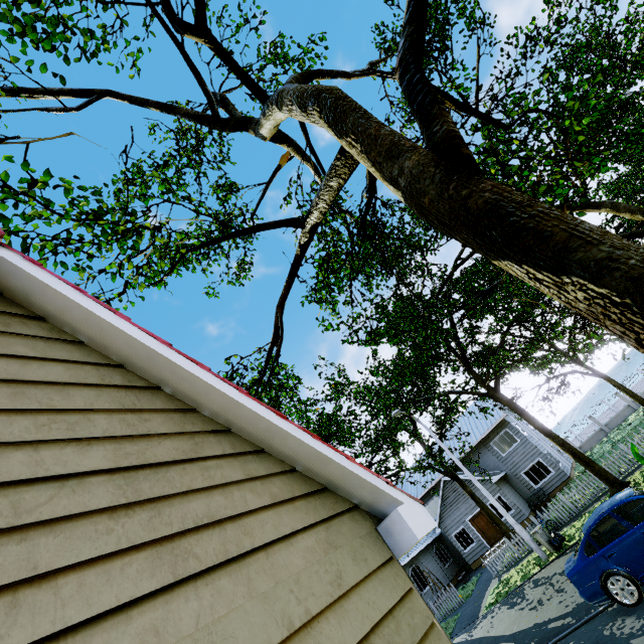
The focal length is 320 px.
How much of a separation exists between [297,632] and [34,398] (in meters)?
2.21

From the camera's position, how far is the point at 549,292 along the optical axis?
1.71 m

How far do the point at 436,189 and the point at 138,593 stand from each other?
2.84 meters

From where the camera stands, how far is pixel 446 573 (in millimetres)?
25938

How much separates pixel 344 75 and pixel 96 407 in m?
7.61

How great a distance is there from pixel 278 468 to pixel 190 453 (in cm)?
82

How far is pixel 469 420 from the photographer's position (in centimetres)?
3234

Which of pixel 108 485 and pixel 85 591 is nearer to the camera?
pixel 85 591

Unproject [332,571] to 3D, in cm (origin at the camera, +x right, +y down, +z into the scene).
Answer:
(8, 186, 240)

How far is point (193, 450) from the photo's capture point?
2.54 meters

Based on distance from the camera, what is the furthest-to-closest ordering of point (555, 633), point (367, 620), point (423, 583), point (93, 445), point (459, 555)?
point (459, 555) > point (423, 583) > point (555, 633) > point (367, 620) > point (93, 445)

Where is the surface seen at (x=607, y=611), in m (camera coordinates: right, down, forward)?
(6.87, 6.97, 7.76)

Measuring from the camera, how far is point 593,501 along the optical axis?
1641cm

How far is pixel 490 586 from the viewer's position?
1767cm

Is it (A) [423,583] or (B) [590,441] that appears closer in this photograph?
(A) [423,583]

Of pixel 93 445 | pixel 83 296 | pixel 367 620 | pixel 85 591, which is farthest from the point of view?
pixel 83 296

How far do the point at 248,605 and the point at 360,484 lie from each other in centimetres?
148

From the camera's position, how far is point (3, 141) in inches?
132

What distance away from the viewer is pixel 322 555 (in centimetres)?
247

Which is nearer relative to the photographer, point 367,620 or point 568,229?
point 568,229

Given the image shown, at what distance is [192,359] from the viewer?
2965mm

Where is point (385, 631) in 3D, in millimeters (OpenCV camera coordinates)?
(451, 2183, 2271)

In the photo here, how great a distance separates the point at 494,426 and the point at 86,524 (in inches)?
1250
